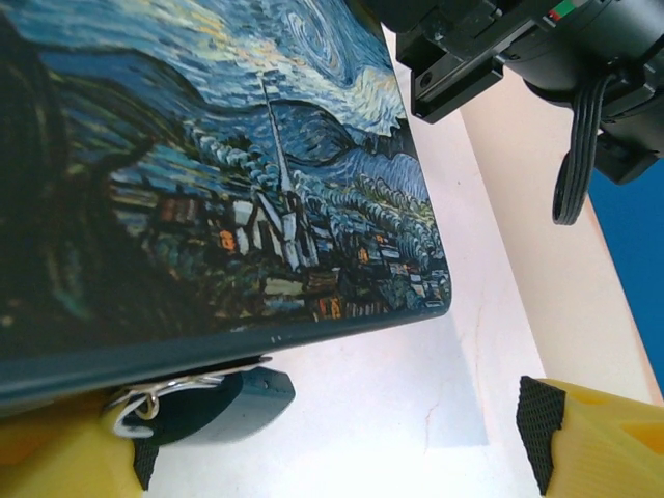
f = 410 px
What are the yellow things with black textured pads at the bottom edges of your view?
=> They are the fingers of your gripper.
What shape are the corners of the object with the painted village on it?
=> The visible corner is rounded.
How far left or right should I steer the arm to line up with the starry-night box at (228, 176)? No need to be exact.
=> Left 17 millimeters.
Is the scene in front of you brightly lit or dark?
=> Brightly lit.
